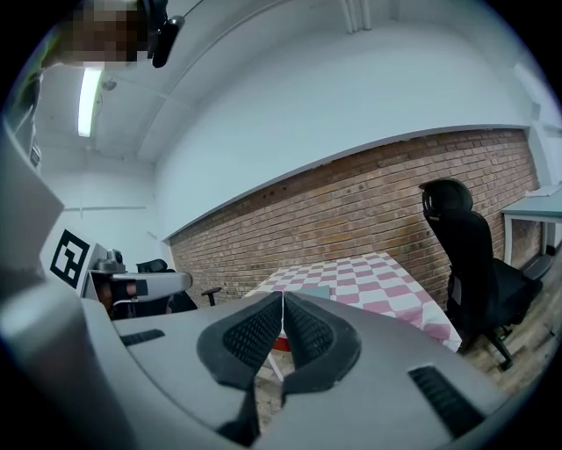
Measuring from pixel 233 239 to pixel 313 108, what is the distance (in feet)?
4.369

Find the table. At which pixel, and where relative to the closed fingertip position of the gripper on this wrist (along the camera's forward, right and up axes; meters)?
(377,281), offset (0.346, 0.395, -0.177)

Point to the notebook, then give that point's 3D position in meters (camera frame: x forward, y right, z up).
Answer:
(317, 290), at (0.537, 0.154, -0.285)

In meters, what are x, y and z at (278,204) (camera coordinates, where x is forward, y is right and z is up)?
(1.059, -0.028, 0.170)

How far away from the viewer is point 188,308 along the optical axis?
3.546 feet

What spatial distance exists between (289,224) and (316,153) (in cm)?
54.7

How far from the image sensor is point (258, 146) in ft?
3.128

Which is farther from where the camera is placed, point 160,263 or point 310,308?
point 160,263

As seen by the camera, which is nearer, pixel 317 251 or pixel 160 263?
pixel 317 251

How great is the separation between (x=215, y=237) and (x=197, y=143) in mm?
1187

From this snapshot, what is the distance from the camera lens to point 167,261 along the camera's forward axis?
2008 millimetres

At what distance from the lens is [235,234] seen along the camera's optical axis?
1.284 metres

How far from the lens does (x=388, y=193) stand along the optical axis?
28.24 inches

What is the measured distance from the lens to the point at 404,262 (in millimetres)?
686

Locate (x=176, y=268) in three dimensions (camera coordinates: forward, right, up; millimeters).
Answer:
(2048, -1978, -810)

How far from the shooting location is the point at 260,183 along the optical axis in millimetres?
966

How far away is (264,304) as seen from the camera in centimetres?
7.9

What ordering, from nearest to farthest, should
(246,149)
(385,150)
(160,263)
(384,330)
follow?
(384,330), (385,150), (246,149), (160,263)

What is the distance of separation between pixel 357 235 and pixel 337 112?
84.2cm
